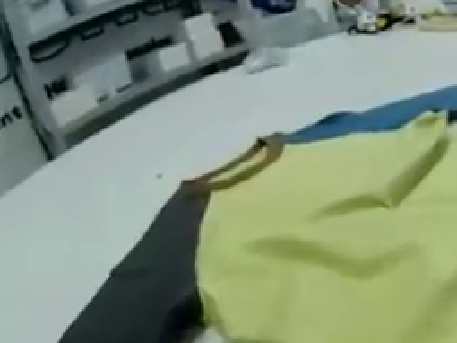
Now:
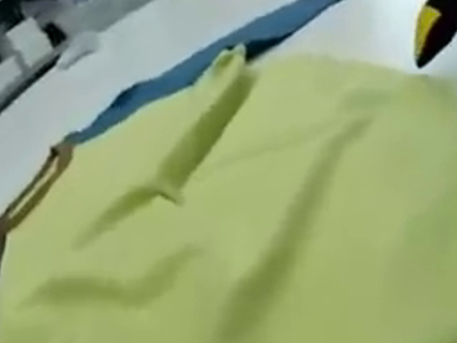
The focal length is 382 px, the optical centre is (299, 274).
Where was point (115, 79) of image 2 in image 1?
[314, 100]
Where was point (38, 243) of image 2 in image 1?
[256, 207]
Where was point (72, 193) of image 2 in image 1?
[289, 181]
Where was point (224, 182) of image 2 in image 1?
[431, 213]
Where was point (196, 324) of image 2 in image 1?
[411, 297]
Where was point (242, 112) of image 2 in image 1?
[443, 166]
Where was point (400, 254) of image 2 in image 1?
out of view
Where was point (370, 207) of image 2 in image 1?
out of view
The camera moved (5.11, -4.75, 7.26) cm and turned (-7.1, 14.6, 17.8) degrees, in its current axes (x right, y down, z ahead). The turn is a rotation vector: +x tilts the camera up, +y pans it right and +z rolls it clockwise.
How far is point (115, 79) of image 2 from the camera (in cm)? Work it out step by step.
Match in image 1: (314, 100)
Lens distortion: too large to triangulate
Depth by eye ≈ 46.6 cm
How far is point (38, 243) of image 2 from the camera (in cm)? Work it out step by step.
Match in image 1: (256, 207)
Lens distortion: too large to triangulate
Depth by eye ≈ 23.7 cm
